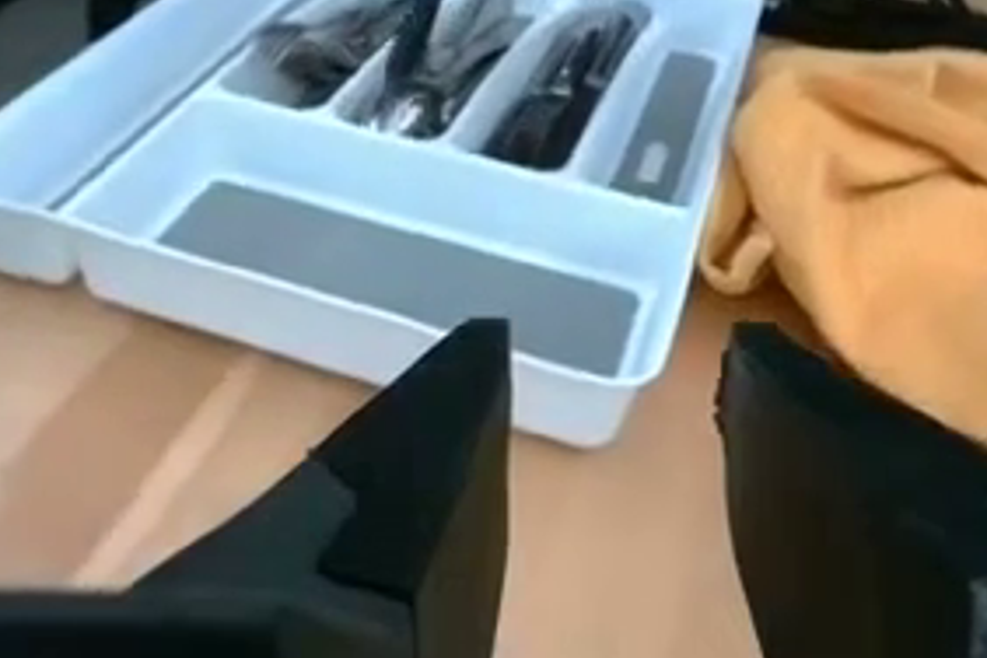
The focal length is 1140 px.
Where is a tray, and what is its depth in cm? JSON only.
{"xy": [316, 236], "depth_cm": 51.7}
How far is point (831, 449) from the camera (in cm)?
7.5
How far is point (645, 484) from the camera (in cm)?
41.7
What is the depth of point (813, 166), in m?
0.501
